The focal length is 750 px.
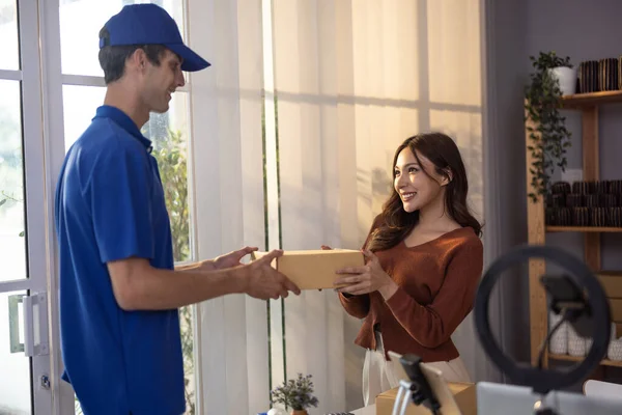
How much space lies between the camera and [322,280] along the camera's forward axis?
2098 mm

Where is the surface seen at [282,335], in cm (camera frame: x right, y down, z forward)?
(-11, 50, 292)

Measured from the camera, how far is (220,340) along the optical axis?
8.64 ft

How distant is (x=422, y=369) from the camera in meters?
1.30

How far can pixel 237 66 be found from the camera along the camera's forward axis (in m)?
2.68

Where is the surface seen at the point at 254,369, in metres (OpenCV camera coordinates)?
(-0.21, 0.60, 2.78)

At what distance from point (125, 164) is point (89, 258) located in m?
0.23

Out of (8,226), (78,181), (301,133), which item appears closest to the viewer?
(78,181)

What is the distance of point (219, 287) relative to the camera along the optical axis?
1.78 metres

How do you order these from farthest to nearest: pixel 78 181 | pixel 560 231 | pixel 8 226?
1. pixel 560 231
2. pixel 8 226
3. pixel 78 181

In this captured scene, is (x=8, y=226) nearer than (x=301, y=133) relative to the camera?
Yes

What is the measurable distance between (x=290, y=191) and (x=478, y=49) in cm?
169

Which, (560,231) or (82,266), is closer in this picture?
(82,266)

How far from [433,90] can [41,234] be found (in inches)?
86.1

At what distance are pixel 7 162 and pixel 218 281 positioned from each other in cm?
91

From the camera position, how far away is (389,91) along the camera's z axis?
11.5 feet

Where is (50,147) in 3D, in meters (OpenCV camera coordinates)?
(-0.81, -0.19, 2.33)

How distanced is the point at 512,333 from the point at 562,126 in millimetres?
1313

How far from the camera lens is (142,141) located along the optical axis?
5.89ft

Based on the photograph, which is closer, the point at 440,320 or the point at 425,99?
the point at 440,320

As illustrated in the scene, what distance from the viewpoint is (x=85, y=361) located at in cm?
167

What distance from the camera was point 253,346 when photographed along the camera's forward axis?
278 cm

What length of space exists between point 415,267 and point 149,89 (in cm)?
112
